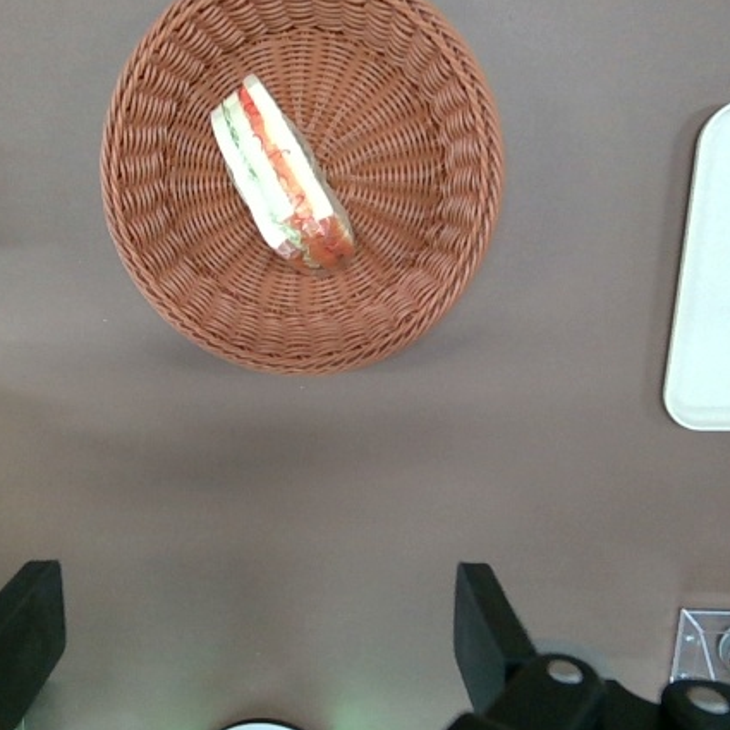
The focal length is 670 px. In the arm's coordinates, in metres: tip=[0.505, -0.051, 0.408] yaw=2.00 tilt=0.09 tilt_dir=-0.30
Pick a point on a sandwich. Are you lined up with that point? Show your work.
Sandwich: at (280, 176)
Spot straight below the gripper: (325, 311)
Gap right in the picture ≈ -0.025 m
Gap up in the picture ≈ 0.104 m
Picture right, in the arm's axes = (cos(yaw), sin(yaw)) = (cos(2.00), sin(2.00)) = (-0.416, 0.909)
Picture up, in the arm's axes = (-sin(yaw), cos(yaw)) = (-0.909, -0.416)
Move = gap right × picture right + gap up × picture up = -0.025 × (-0.416, 0.909) + 0.104 × (-0.909, -0.416) = (-0.084, -0.066) m
New position = tip + move = (0.505, -0.051) + (-0.084, -0.066) = (0.421, -0.117) m
Length of the move = √((-0.084)² + (-0.066)²) = 0.107 m
Lined up (within 0.02 m)? 0.107 ≥ 0.02, so no
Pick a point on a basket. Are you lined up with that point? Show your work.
Basket: at (430, 267)
Spot straight below the gripper: (325, 311)
Gap right in the picture ≈ 0.082 m
Gap up in the picture ≈ 0.036 m
Picture right, in the arm's axes = (cos(yaw), sin(yaw)) = (cos(2.00), sin(2.00)) = (-0.416, 0.909)
Picture up, in the arm's axes = (-sin(yaw), cos(yaw)) = (-0.909, -0.416)
Move = gap right × picture right + gap up × picture up = 0.082 × (-0.416, 0.909) + 0.036 × (-0.909, -0.416) = (-0.067, 0.060) m
New position = tip + move = (0.505, -0.051) + (-0.067, 0.060) = (0.438, 0.009) m
Length of the move = √((-0.067)² + 0.060²) = 0.090 m
Lined up (within 0.02 m)? 0.090 ≥ 0.02, so no
